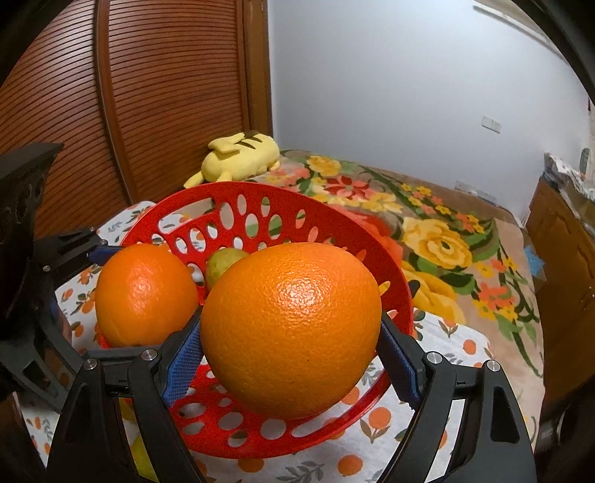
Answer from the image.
Prompt: Is pixel (430, 146) more distant from the camera than 1 m?
(A) No
(B) Yes
Response: (B) Yes

Prompt: Report the point-to-point distance between pixel (427, 309) and pixel (425, 131).
(A) 4.81 m
(B) 1.57 m
(C) 0.89 m
(D) 2.75 m
Response: (B) 1.57 m

Prompt: Check whether the distance from the camera to pixel (425, 131) exceeds 3 m.
(A) No
(B) Yes
Response: (A) No

Prompt: Please compare pixel (349, 100) and pixel (427, 309) and say which is nearer to the camera.
(A) pixel (349, 100)
(B) pixel (427, 309)
Response: (B) pixel (427, 309)

Prompt: Is it the case that pixel (289, 136) lies farther from the camera than pixel (302, 249)?
(A) Yes
(B) No
Response: (A) Yes

